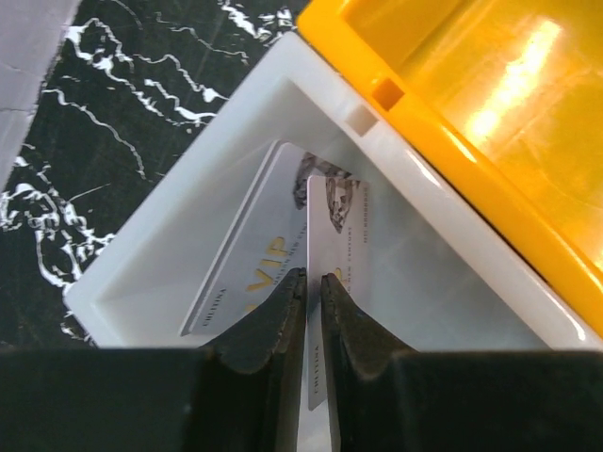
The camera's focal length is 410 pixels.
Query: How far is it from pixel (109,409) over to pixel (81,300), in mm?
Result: 128 millimeters
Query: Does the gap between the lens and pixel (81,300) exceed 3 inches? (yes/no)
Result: yes
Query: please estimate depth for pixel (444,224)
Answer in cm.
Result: 10.6 centimeters
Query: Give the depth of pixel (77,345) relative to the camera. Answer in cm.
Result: 24.8 centimeters
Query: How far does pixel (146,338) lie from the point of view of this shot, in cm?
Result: 14.5 centimeters
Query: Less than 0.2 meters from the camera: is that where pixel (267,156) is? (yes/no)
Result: yes
